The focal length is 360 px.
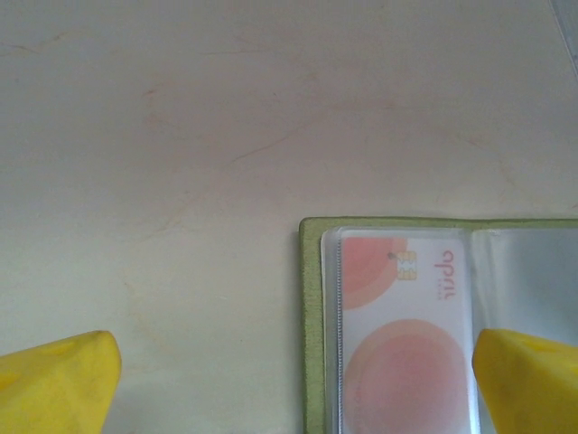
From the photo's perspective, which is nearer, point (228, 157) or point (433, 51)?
point (228, 157)

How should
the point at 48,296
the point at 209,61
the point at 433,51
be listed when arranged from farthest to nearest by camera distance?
the point at 433,51, the point at 209,61, the point at 48,296

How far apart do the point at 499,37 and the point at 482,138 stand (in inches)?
2.24

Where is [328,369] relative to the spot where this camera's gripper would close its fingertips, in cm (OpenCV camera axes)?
(1.3, 2.4, 4.2)

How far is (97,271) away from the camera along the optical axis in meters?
0.137

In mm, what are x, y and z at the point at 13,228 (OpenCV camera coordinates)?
(-105, 4, 133)

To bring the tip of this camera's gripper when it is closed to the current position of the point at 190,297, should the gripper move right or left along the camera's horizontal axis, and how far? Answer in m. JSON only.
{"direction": "left", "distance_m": 0.041}

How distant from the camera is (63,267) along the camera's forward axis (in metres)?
0.135

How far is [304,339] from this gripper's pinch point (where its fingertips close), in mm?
49

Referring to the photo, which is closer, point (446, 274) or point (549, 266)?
point (446, 274)

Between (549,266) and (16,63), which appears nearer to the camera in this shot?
(16,63)

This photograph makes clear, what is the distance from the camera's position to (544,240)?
0.170 meters

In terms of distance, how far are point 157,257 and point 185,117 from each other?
59 mm

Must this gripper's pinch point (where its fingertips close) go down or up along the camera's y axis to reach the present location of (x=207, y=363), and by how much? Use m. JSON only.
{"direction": "down", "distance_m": 0.023}

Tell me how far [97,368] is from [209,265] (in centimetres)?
6.3

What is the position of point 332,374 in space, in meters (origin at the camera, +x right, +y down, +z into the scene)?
(0.017, 0.060, 0.135)

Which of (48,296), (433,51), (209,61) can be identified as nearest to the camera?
(48,296)

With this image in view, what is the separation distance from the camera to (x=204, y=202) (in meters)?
0.147

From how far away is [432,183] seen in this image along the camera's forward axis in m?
0.166

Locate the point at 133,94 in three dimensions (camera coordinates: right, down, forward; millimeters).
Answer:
(-65, -51, 147)

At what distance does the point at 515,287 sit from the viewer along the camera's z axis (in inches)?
6.39

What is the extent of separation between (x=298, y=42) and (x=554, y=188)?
0.480 feet

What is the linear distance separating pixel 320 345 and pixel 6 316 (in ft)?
0.385

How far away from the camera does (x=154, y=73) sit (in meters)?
0.149

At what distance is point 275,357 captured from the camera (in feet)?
0.474

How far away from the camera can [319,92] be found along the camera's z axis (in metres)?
0.161

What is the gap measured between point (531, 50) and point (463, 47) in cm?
4.0
